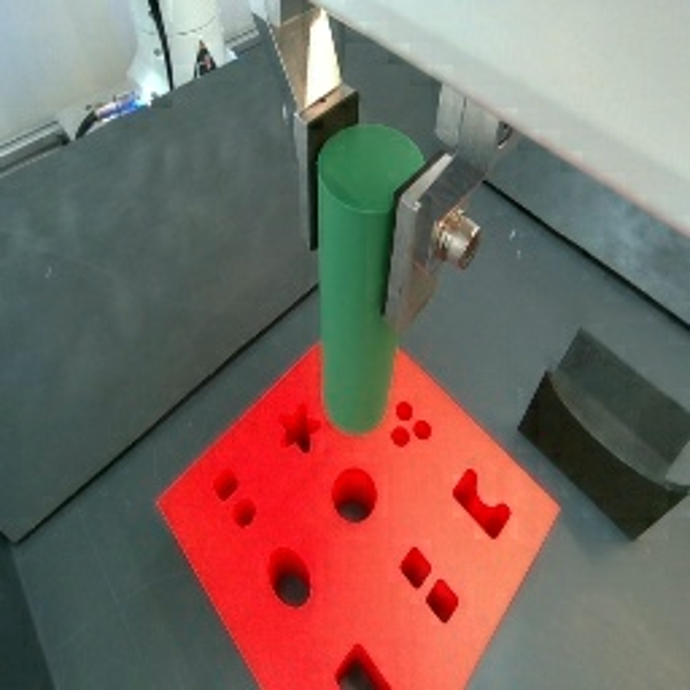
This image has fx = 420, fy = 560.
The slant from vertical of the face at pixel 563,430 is 1°.
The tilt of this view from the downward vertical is 39°.
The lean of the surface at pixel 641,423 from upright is 41°.
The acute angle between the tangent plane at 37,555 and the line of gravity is 90°.
